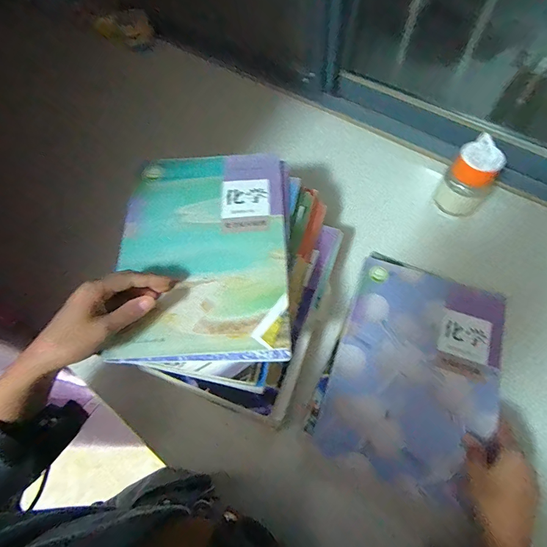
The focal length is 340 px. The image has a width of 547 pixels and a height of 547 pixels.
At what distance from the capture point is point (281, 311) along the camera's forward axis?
0.390 meters

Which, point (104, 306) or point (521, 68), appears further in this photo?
point (521, 68)

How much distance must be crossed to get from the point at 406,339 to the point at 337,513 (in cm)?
24.7

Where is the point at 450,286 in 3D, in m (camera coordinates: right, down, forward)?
(0.265, 0.020, 0.516)

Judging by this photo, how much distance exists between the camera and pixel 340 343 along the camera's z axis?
1.631ft

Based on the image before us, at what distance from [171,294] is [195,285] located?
1.17 inches

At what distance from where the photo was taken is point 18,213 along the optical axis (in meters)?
0.620

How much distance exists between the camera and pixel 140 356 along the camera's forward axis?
385mm

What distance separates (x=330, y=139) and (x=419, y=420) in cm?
54.4

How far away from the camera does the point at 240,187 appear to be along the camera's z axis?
1.588ft

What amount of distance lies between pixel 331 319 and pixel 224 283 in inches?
7.65

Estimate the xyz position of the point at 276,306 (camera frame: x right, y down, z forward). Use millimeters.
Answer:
(4, 38, 393)

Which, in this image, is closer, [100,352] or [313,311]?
[100,352]

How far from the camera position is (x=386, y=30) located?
0.650 m

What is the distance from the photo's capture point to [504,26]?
0.575 m

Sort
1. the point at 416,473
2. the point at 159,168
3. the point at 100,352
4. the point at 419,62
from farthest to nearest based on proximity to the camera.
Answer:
1. the point at 419,62
2. the point at 159,168
3. the point at 416,473
4. the point at 100,352

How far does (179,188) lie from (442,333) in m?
0.429

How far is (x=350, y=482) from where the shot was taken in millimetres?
462

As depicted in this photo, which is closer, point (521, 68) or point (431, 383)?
point (431, 383)

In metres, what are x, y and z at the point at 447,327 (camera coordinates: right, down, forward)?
(0.252, 0.078, 0.497)

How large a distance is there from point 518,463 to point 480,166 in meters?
0.400

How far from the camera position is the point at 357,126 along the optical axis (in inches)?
27.35

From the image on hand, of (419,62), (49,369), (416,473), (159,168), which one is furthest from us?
(419,62)
